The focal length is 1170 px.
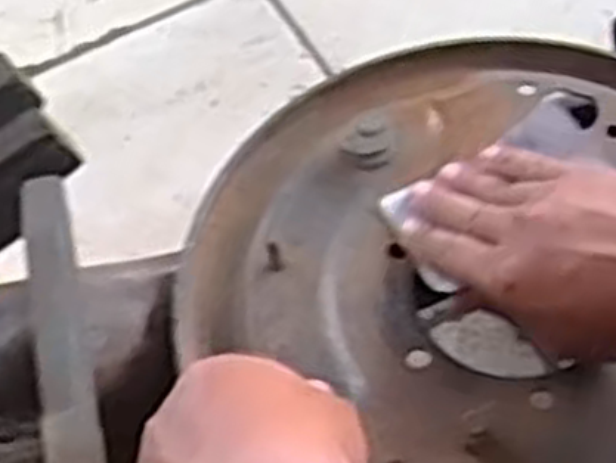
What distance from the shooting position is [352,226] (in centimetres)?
55.2

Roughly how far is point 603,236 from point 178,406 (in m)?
0.18

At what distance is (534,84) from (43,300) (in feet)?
0.87

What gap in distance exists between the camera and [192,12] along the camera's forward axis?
108.5cm

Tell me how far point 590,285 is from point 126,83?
0.67m

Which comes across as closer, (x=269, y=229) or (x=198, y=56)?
(x=269, y=229)

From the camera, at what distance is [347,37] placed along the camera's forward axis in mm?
1069

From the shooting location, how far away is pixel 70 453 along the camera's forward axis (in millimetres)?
476

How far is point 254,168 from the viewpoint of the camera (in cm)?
58.5

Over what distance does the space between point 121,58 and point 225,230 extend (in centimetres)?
53.8

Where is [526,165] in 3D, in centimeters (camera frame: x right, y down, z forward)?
(9.9, -3.0, 52.4)

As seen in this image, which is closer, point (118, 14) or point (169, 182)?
point (169, 182)

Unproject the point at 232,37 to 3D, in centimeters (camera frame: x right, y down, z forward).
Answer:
(-6.7, -17.5, 106.2)

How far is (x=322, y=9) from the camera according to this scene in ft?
3.56

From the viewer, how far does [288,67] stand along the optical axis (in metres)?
1.04

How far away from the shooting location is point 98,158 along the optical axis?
3.336 ft

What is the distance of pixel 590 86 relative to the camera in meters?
0.59

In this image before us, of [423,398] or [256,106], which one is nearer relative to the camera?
[423,398]

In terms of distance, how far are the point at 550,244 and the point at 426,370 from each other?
0.09m

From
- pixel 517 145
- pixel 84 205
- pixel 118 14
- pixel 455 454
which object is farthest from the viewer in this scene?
pixel 118 14

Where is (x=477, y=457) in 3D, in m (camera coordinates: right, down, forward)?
(0.071, 0.095, 0.480)

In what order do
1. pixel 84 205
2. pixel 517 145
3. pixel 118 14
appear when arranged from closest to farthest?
pixel 517 145 < pixel 84 205 < pixel 118 14

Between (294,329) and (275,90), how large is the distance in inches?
21.31
